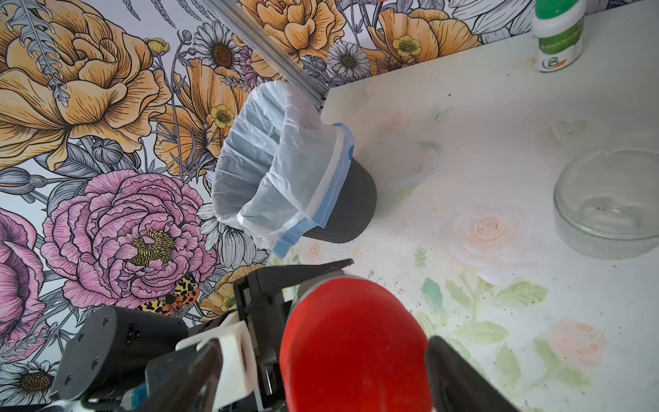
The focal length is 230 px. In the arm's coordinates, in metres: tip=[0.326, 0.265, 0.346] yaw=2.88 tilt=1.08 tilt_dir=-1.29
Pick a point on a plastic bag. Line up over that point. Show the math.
Plastic bag: at (285, 160)
Going straight down, the gripper lands at: (325, 347)
Offset right in the picture ≈ -0.136 m
Offset up in the picture ≈ 0.184 m
Picture right, in the arm's axes = (cos(yaw), sin(yaw)) = (cos(2.88), sin(2.88)) = (-0.966, 0.259)
Picture up, in the arm's axes = (-sin(yaw), cos(yaw)) = (-0.259, -0.966)
Move = offset right × picture right + offset up × picture up = -0.136 × (-0.966, 0.259) + 0.184 × (-0.259, -0.966) = (0.084, -0.213) m
Goal = tip + move = (0.326, 0.265) + (0.084, -0.213) = (0.410, 0.052) m
Length of the move = √(0.084² + (-0.213)²) = 0.229 m
Lined up before moving (within 0.02 m)? 0.229 ≥ 0.02, so no
